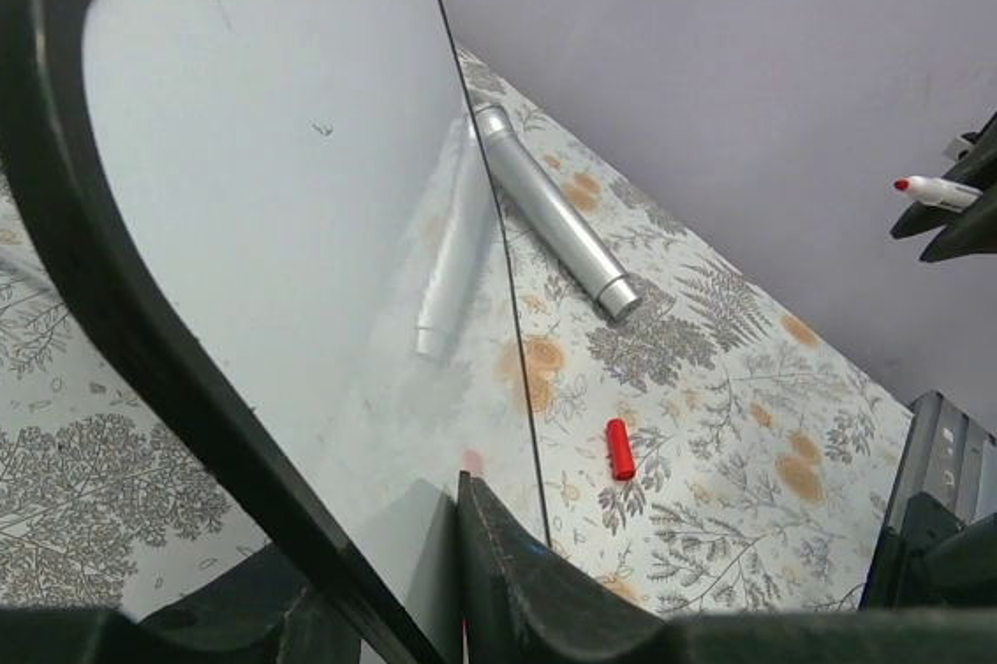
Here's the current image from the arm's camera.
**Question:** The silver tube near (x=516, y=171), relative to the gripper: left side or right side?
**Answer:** Right.

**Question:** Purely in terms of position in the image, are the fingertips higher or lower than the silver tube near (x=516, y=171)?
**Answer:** Lower.

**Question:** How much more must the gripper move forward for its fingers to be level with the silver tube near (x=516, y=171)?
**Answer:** 15.8 inches.

